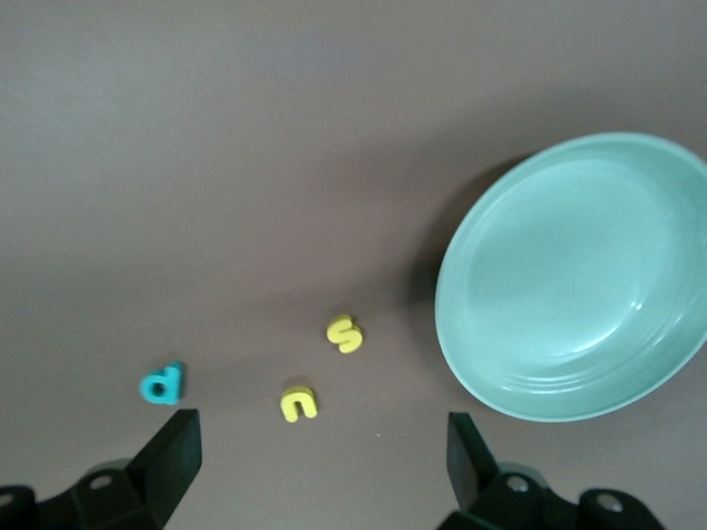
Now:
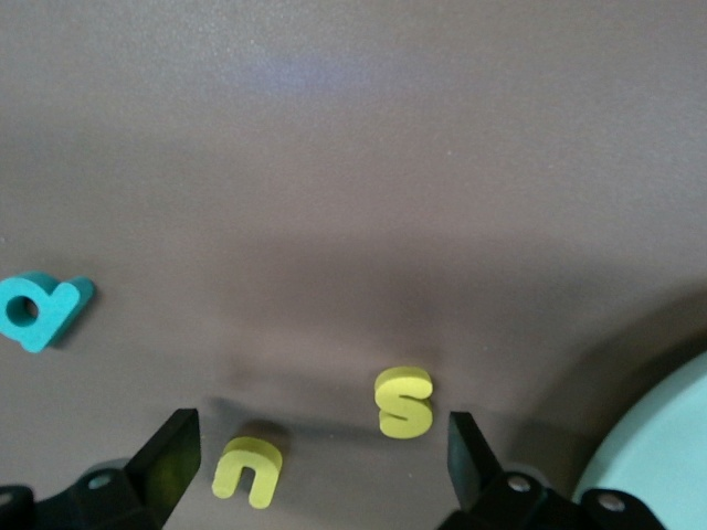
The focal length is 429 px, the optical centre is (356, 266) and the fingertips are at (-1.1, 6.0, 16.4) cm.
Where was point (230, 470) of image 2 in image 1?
[288, 407]
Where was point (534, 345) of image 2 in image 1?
[385, 275]
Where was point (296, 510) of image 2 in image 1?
[330, 409]
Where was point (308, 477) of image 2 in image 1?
[327, 392]
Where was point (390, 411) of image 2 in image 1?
[340, 341]
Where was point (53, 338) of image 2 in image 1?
[177, 394]
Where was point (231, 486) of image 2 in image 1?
[294, 413]
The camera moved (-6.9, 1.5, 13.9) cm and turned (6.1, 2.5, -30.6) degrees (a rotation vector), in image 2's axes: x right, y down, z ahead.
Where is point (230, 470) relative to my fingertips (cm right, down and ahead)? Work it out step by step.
In image 1: (288, 407)
Lens distortion: small
With the camera's turn undone = (288, 407) rotated by (-6.1, -2.5, 30.6) degrees = (189, 396)
Parallax in y = 396 - 470 = -74 px
Pixels from centre = 396 - 266 = 130 px
Depth = (focal length × move down - pixels from centre × move ahead) / parallax = (429 × 1.5 - 130 × 13.9) / (-74) = (643.5 - 1807) / (-74) = -1163.5 / (-74) = 15.7 cm
Right of the camera = (x - centre x) × depth / focal length = (230 - 356) × 15.7 / 429 = -4.6 cm
Down from the camera = (y - centre y) × depth / focal length = (470 - 266) × 15.7 / 429 = 7.5 cm
Offset = (right, down, depth) - fingertips = (-4.6, 7.5, 15.7) - (-1.1, 6.0, 16.4) = (-3.5, 1.5, -0.7) cm
Would closing now pinch that exact spot? maybe
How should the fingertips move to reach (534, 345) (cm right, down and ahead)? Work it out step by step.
In image 1: (385, 275)
Lens distortion: small
With the camera's turn undone = (385, 275) rotated by (-6.1, -2.5, 30.6) degrees = (347, 328)
Parallax in x = 347 - 534 = -187 px
Pixels from centre = 347 - 356 = -9 px
Depth = (focal length × move right - pixels from centre × move ahead) / parallax = (429 × (-6.9) - (-9) × 13.9) / (-187) = (-2960.1 - (-125.1)) / (-187) = -2835 / (-187) = 15.2 cm
Right of the camera = (x - centre x) × depth / focal length = (534 - 356) × 15.2 / 429 = 6.3 cm
Down from the camera = (y - centre y) × depth / focal length = (345 - 266) × 15.2 / 429 = 2.8 cm
Offset = (right, down, depth) - fingertips = (6.3, 2.8, 15.2) - (-1.1, 6.0, 16.4) = (7.4, -3.2, -1.2) cm
Would closing now pinch that exact spot? no
